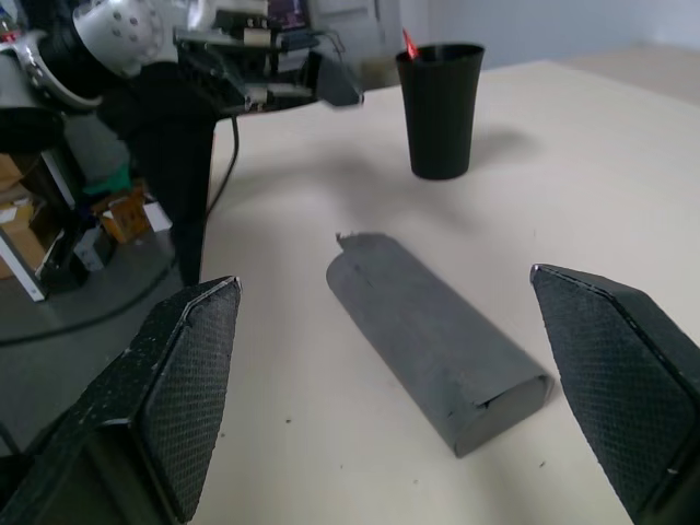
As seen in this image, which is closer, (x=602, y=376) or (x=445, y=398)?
(x=602, y=376)

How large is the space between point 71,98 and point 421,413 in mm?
360

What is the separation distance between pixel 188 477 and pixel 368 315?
19.4 centimetres

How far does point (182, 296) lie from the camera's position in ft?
0.261

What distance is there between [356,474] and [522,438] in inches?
3.18

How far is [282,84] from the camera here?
32.8 centimetres

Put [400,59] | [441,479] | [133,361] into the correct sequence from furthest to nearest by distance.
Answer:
[400,59]
[441,479]
[133,361]

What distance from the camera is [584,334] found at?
3.18 inches

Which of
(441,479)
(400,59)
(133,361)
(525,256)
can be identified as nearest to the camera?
(133,361)

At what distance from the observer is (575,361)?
84mm

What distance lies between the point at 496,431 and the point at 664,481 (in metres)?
0.153

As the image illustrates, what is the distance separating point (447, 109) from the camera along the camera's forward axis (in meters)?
0.385

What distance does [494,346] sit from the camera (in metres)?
0.213

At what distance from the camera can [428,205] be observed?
398 mm

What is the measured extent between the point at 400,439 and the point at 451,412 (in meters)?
0.034

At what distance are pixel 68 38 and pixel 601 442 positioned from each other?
1.364 feet

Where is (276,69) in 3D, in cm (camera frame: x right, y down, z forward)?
(-5.2, -14.5, 32.4)

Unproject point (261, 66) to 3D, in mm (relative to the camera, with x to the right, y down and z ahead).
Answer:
(-62, -145, 319)

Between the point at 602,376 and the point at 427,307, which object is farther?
the point at 427,307

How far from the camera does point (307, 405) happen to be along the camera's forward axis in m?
0.239

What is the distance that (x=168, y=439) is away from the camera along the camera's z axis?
0.204 ft

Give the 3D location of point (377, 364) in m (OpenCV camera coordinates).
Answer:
(0.019, 0.061, 0.258)

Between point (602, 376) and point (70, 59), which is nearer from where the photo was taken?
point (602, 376)
